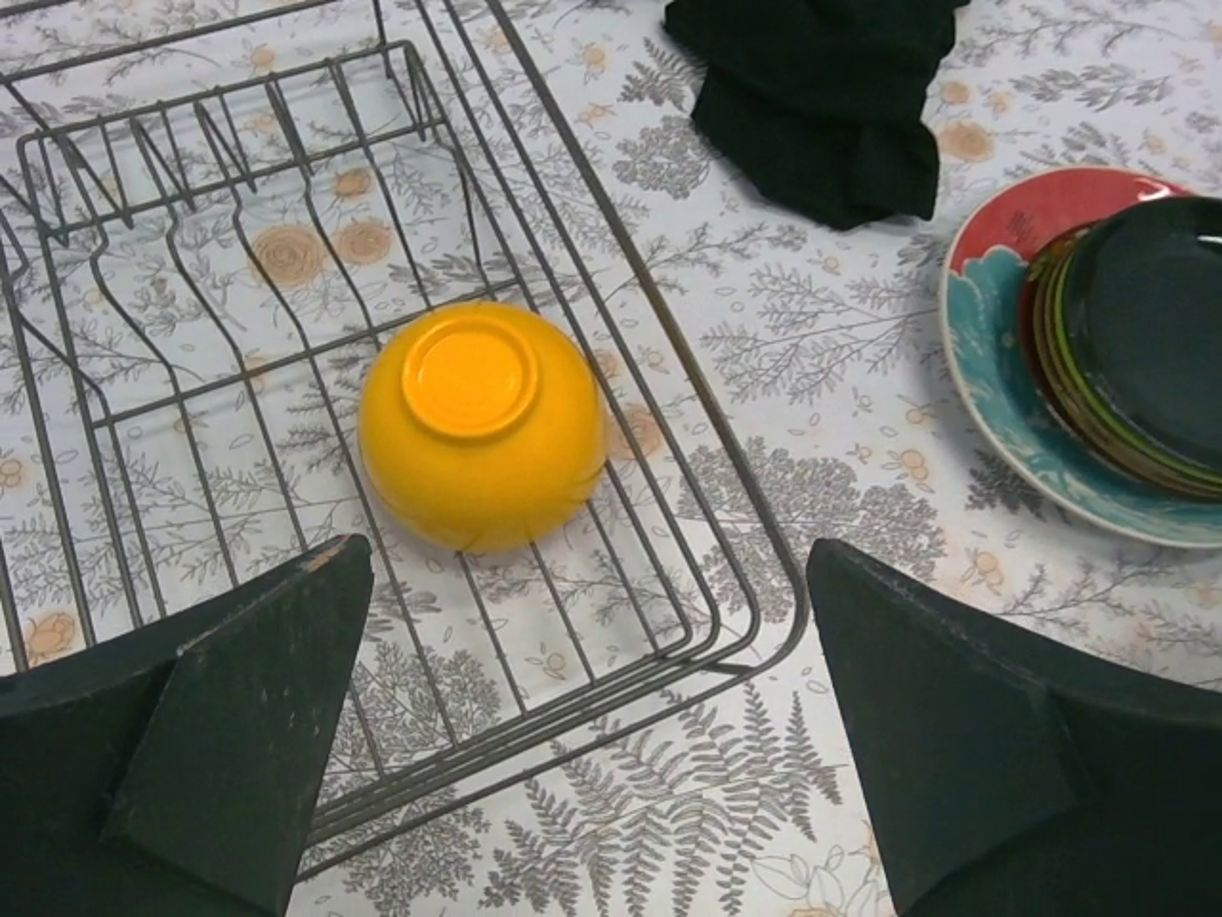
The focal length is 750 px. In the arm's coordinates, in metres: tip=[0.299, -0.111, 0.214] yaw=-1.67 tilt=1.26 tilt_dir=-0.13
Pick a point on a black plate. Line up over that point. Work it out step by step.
Black plate: pixel (1142, 281)
Where the gripper would land: (552, 668)
Offset right in the image ~ 0.279 m
Offset up in the image ~ 0.176 m
Image right, in the arm's axes = (cos(yaw), sin(yaw)) = (cos(-1.67), sin(-1.67)) = (-0.099, -0.995)
Image up, in the arm's axes = (-sin(yaw), cos(yaw)) = (0.995, -0.099)
Move = offset right * image right + offset up * image up = 0.279 * (-0.099, -0.995) + 0.176 * (0.995, -0.099) = (0.147, -0.295) m
Target = tip + move = (0.299, -0.111) + (0.147, -0.295) = (0.446, -0.406) m
Distance to move = sqrt(0.147**2 + (-0.295)**2) = 0.330 m
Lined up to begin with (within 0.02 m)? 0.330 >= 0.02, so no
